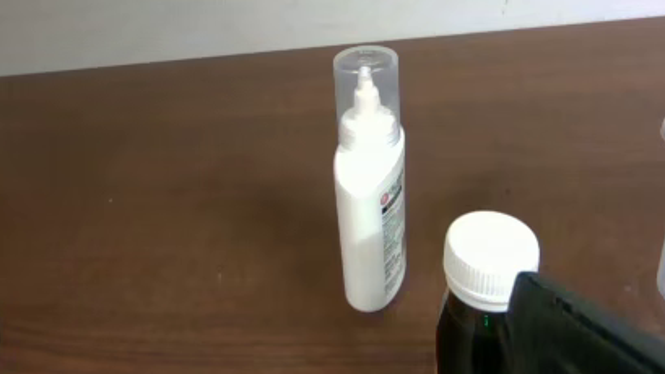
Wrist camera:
Quick check: the white bottle located at (371, 150) wider than 73 millimeters? no
How far away does the white bottle located at (371, 150) sit from the point where this was shot? Report lengths in millimeters. 245 millimeters
